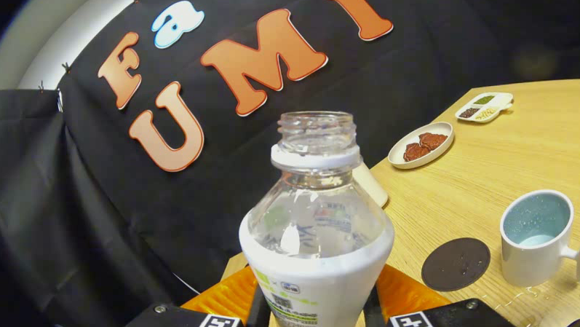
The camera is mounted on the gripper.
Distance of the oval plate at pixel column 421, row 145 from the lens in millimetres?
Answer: Around 551 mm.
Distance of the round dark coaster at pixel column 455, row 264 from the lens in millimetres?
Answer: Around 211 mm.
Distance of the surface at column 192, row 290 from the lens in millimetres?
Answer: Around 777 mm.
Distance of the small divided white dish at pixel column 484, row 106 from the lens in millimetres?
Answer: Around 479 mm.
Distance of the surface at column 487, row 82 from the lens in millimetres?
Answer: Around 652 mm.
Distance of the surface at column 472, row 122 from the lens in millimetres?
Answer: Around 482 mm.
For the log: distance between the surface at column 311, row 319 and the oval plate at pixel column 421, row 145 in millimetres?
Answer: About 588 mm apart.
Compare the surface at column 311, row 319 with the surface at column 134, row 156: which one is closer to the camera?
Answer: The surface at column 311, row 319, I think.
